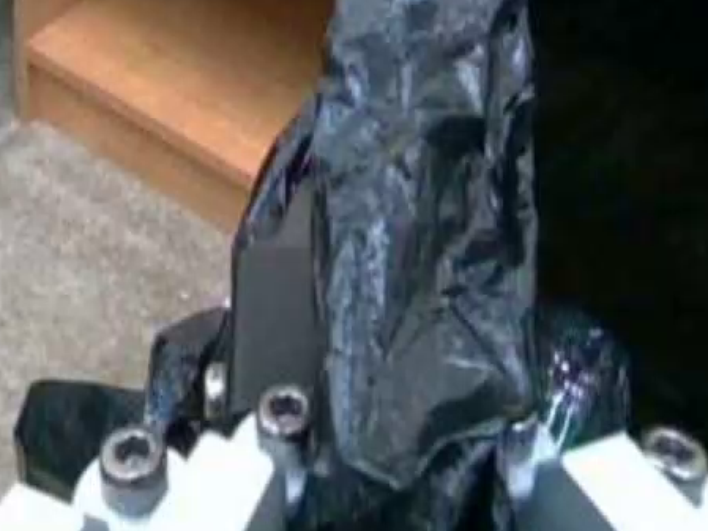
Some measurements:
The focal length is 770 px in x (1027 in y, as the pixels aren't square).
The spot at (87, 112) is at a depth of 69.2 centimeters.
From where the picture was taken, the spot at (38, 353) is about 56.2 centimeters away.
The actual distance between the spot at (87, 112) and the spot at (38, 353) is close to 20.4 centimeters.
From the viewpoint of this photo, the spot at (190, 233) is 68.0 centimeters away.
